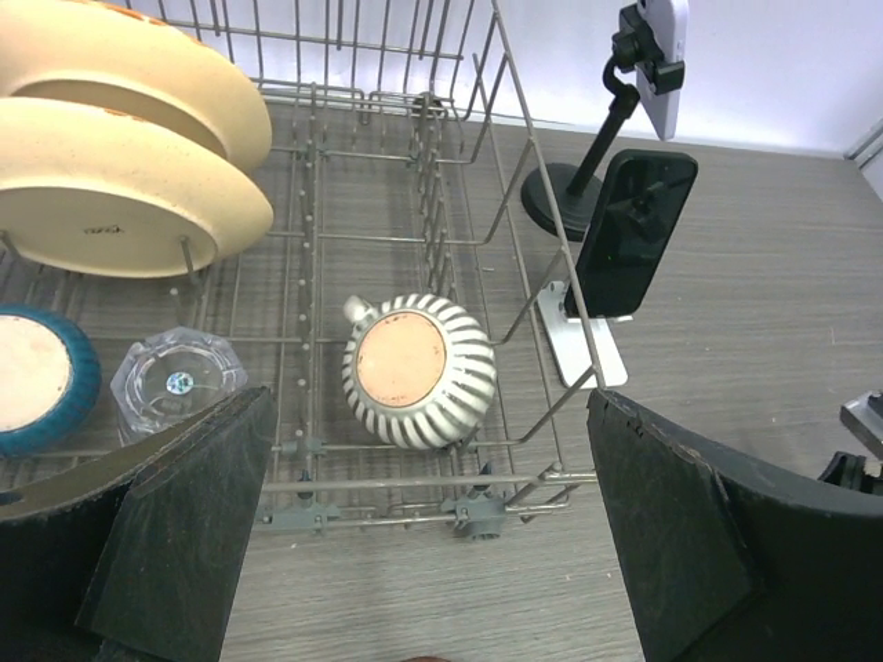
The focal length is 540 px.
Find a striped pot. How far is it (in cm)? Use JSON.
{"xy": [418, 357], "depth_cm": 32.2}
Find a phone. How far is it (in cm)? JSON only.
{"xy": [645, 189], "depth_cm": 40.7}
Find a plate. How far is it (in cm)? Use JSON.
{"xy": [84, 51], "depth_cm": 30.7}
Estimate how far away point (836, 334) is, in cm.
61.0
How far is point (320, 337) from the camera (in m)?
0.463
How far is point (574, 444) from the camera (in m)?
0.464
